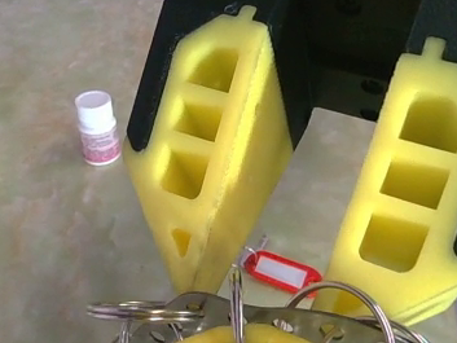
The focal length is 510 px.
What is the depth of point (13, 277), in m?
0.30
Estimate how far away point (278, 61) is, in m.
0.12
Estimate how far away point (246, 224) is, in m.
0.13
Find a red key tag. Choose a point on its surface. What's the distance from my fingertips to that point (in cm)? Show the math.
Where the fingertips would meet: at (241, 320), depth ≈ 9.5 cm
Red key tag: at (277, 271), depth ≈ 30.7 cm
Forward = object depth - fingertip depth = 30.7 - 9.5 = 21.2 cm
Right of the fingertips ≈ 2.4 cm
Down from the fingertips ≈ 3.6 cm
Straight-line distance = sqrt(forward^2 + right^2 + down^2) = sqrt(21.2^2 + 2.4^2 + 3.6^2) = 21.6 cm
